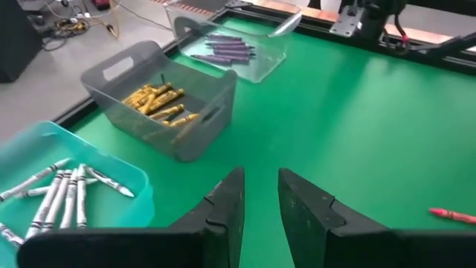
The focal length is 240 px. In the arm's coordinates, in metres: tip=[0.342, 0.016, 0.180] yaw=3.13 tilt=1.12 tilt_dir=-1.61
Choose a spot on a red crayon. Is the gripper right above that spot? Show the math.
Red crayon: at (443, 213)
Where the gripper would land: below the image
Gap right in the image ≈ 0.243 m
Gap up in the image ≈ 0.072 m
Image right, in the arm's axes = (cos(yaw), sin(yaw)) = (cos(3.13), sin(3.13)) = (-1.000, 0.012)
Image up, in the arm's axes = (-sin(yaw), cos(yaw)) = (-0.012, -1.000)
Move = gap right × image right + gap up × image up = 0.243 × (-1.000, 0.012) + 0.072 × (-0.012, -1.000) = (-0.244, -0.069) m
New position = tip + move = (0.342, 0.016) + (-0.244, -0.069) = (0.098, -0.053) m
Distance to move = √((-0.244)² + (-0.069)²) = 0.254 m
Lined up (within 0.02 m)? 0.254 ≥ 0.02, so no
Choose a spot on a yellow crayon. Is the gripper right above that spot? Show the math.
Yellow crayon: at (177, 108)
Where the gripper would land: below the image
Gap right in the image ≈ -0.107 m
Gap up in the image ≈ 0.247 m
Image right, in the arm's axes = (cos(yaw), sin(yaw)) = (cos(3.13), sin(3.13)) = (-1.000, 0.012)
Image up, in the arm's axes = (-sin(yaw), cos(yaw)) = (-0.012, -1.000)
Move = gap right × image right + gap up × image up = -0.107 × (-1.000, 0.012) + 0.247 × (-0.012, -1.000) = (0.104, -0.248) m
New position = tip + move = (0.342, 0.016) + (0.104, -0.248) = (0.446, -0.232) m
Distance to move = √(0.104² + (-0.248)²) = 0.269 m
Lined up (within 0.02 m)? 0.269 ≥ 0.02, so no
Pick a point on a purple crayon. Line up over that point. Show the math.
Purple crayon: at (213, 59)
Where the gripper would land: below the image
Gap right in the image ≈ -0.059 m
Gap up in the image ≈ 0.404 m
Image right, in the arm's axes = (cos(yaw), sin(yaw)) = (cos(3.13), sin(3.13)) = (-1.000, 0.012)
Image up, in the arm's axes = (-sin(yaw), cos(yaw)) = (-0.012, -1.000)
Move = gap right × image right + gap up × image up = -0.059 × (-1.000, 0.012) + 0.404 × (-0.012, -1.000) = (0.054, -0.405) m
New position = tip + move = (0.342, 0.016) + (0.054, -0.405) = (0.396, -0.389) m
Distance to move = √(0.054² + (-0.405)²) = 0.409 m
Already lined up (within 0.02 m)? 0.409 ≥ 0.02, so no
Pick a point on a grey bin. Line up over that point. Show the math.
Grey bin: at (132, 69)
Where the gripper would land: below the image
Gap right in the image ≈ -0.189 m
Gap up in the image ≈ 0.305 m
Image right, in the arm's axes = (cos(yaw), sin(yaw)) = (cos(3.13), sin(3.13)) = (-1.000, 0.012)
Image up, in the arm's axes = (-sin(yaw), cos(yaw)) = (-0.012, -1.000)
Move = gap right × image right + gap up × image up = -0.189 × (-1.000, 0.012) + 0.305 × (-0.012, -1.000) = (0.185, -0.307) m
New position = tip + move = (0.342, 0.016) + (0.185, -0.307) = (0.527, -0.291) m
Distance to move = √(0.185² + (-0.307)²) = 0.358 m
Already lined up (within 0.02 m)? 0.358 ≥ 0.02, so no
